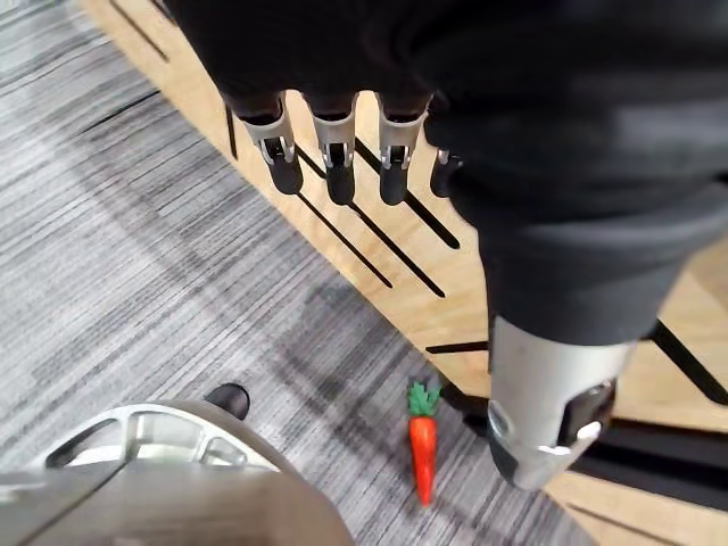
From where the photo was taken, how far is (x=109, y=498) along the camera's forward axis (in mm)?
176

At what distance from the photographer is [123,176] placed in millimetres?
646

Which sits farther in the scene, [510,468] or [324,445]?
[324,445]

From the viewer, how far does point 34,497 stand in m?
0.166

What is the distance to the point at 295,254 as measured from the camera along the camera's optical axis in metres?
0.683

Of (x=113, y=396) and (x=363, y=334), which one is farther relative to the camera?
(x=363, y=334)

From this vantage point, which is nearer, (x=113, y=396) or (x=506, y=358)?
(x=506, y=358)

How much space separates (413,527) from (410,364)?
0.280 m

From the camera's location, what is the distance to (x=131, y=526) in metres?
0.161

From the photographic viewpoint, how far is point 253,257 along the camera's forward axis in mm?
659

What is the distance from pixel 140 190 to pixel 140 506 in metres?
0.633

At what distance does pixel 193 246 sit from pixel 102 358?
22.9 cm

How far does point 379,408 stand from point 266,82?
0.637 m

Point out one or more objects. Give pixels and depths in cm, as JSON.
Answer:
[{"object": "floor", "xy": [137, 262], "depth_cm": 60.0}, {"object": "loose carrot", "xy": [423, 451], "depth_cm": 62.4}]

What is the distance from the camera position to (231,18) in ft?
0.215

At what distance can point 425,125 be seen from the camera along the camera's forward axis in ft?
0.237

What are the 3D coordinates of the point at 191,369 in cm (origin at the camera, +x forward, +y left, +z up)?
(57.2, 30.1, -14.2)

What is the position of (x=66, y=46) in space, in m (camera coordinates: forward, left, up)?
(0.721, 0.651, 0.503)
